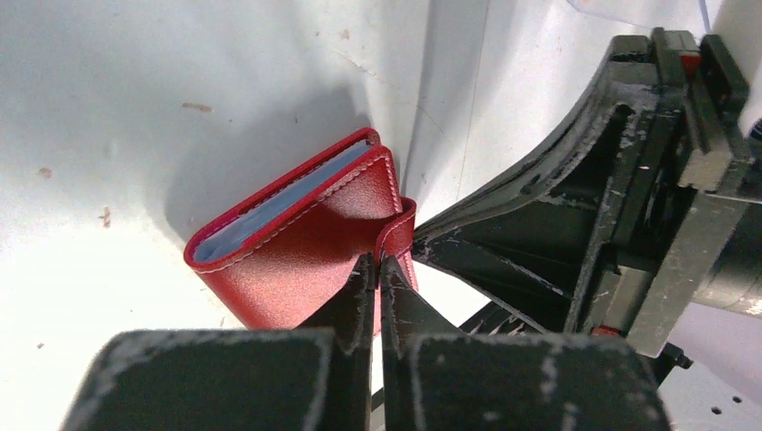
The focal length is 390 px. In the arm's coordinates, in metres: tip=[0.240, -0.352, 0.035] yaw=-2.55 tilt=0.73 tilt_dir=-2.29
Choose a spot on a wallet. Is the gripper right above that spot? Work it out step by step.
Wallet: pixel (273, 253)
Spot straight below the gripper: (363, 251)
Offset right in the image ~ -0.035 m
Offset up in the image ~ 0.022 m
Image right, in the arm's axes = (cos(yaw), sin(yaw)) = (cos(-2.55), sin(-2.55)) = (-0.830, -0.558)
Image up, in the arm's axes = (-sin(yaw), cos(yaw)) = (0.558, -0.830)
Move = offset right * image right + offset up * image up = -0.035 * (-0.830, -0.558) + 0.022 * (0.558, -0.830) = (0.041, 0.001) m
Goal = tip + move = (0.240, -0.352) + (0.041, 0.001) = (0.281, -0.351) m
Distance to move = sqrt(0.041**2 + 0.001**2) = 0.041 m
Lined up (within 0.02 m)? 0.041 >= 0.02, so no
